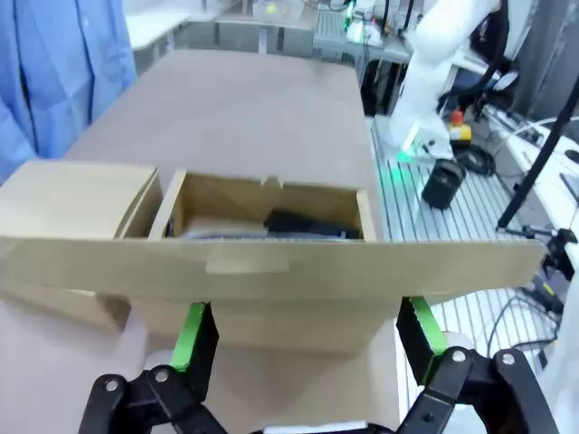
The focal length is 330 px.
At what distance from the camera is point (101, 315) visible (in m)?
0.299

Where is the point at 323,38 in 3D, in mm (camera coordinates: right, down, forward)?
(205, -1107, 1765)

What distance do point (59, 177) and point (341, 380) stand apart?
425 millimetres

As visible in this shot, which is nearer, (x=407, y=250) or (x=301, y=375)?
(x=407, y=250)

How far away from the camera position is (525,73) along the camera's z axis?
8.626 ft

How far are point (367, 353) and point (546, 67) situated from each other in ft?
11.808

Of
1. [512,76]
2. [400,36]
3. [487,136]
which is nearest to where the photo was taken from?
[487,136]

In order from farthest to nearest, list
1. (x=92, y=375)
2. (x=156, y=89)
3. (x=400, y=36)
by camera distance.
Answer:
1. (x=400, y=36)
2. (x=156, y=89)
3. (x=92, y=375)

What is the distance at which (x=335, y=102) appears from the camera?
74.7cm

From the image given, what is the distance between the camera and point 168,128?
0.603 metres

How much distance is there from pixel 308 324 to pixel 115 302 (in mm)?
204

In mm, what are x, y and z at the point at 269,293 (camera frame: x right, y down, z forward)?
(-7, 26, 119)

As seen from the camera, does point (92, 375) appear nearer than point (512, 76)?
Yes

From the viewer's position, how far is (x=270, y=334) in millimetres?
315

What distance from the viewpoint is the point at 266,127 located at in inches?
25.08

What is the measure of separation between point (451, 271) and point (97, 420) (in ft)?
0.424

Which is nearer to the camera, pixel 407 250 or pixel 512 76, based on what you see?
pixel 407 250

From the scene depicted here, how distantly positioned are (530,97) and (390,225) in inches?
129.88

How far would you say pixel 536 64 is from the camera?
2.445 meters

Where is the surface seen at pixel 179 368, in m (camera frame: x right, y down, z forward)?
(-0.035, 0.047, 0.095)

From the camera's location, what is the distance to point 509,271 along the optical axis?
0.381ft

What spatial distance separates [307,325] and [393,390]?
0.138 m

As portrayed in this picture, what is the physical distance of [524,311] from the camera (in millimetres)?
564
